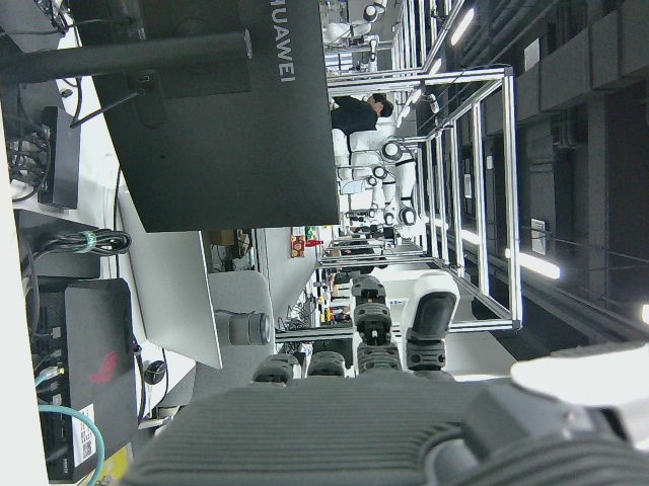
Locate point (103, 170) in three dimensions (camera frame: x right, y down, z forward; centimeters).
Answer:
(-38.8, -13.3, 82.1)

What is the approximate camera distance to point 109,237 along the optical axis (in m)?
0.693

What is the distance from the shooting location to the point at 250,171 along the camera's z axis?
2.211 feet

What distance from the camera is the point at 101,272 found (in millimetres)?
776

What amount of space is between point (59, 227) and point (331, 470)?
66.4cm

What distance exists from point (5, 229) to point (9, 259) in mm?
33

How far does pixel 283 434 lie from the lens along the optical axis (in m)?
0.085

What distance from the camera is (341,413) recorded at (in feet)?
0.296

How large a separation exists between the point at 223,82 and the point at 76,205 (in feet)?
1.004

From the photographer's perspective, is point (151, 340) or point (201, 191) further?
point (151, 340)

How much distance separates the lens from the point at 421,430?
82 mm

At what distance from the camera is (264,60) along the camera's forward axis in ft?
1.947

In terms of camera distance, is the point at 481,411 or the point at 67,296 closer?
the point at 481,411

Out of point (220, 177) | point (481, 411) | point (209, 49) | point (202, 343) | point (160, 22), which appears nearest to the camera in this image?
point (481, 411)

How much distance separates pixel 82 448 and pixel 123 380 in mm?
151

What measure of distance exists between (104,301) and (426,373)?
654mm

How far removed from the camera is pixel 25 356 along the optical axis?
492mm

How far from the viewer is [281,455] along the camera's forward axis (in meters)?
0.081

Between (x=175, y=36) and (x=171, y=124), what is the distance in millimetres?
125

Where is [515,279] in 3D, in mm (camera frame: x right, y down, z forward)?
(814, 144, 2018)

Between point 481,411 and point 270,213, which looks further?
point 270,213

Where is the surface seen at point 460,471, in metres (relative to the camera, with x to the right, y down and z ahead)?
(0.020, 0.034, 0.070)

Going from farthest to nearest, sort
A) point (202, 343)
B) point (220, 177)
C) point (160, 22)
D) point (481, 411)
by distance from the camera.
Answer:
point (202, 343) → point (220, 177) → point (160, 22) → point (481, 411)
